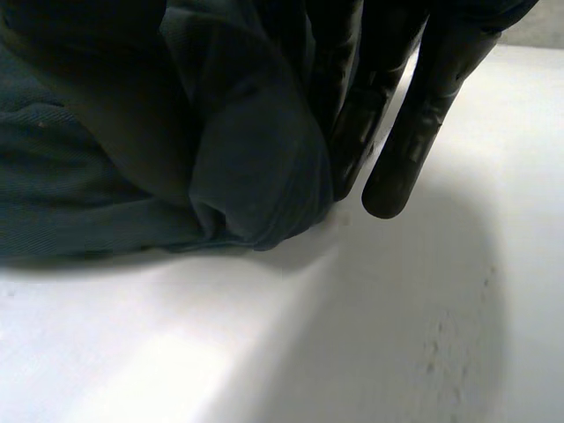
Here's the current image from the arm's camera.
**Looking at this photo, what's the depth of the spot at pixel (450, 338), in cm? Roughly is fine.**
9 cm

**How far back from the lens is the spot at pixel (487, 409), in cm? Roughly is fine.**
8 cm

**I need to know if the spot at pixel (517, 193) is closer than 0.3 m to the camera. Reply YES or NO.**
YES

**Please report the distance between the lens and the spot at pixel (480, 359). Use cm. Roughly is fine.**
9 cm

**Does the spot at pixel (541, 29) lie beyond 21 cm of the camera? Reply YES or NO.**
YES

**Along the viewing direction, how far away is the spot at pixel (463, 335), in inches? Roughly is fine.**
4 in

